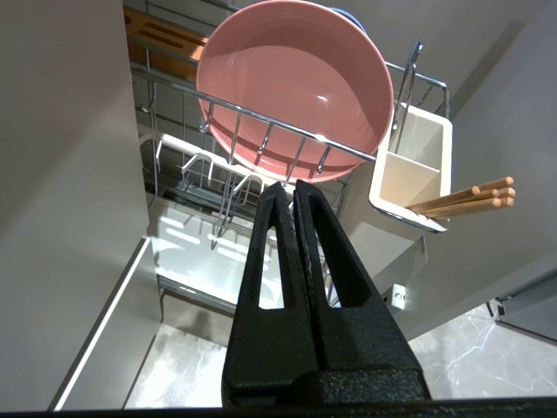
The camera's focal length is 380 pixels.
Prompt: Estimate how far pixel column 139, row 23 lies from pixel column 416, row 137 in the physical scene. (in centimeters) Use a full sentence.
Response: distance from pixel column 416, row 137 to pixel column 139, row 23 is roughly 35.2 cm

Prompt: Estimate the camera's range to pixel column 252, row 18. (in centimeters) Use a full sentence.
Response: From where the picture was taken, pixel column 252, row 18 is about 35.5 cm away.

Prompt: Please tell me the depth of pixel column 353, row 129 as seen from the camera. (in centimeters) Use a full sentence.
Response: In camera coordinates, pixel column 353, row 129 has a depth of 41.8 cm.

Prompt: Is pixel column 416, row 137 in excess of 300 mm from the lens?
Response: Yep.

